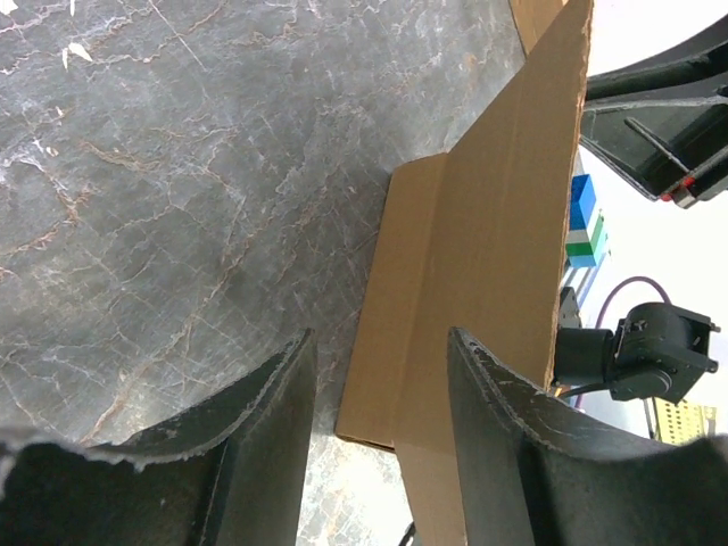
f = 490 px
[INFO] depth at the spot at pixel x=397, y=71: 0.352 m
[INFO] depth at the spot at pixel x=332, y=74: 0.302 m
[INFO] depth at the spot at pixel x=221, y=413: 0.084 m
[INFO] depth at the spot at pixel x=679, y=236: 0.688 m
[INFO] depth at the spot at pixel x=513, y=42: 0.510 m
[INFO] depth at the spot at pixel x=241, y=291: 0.246 m
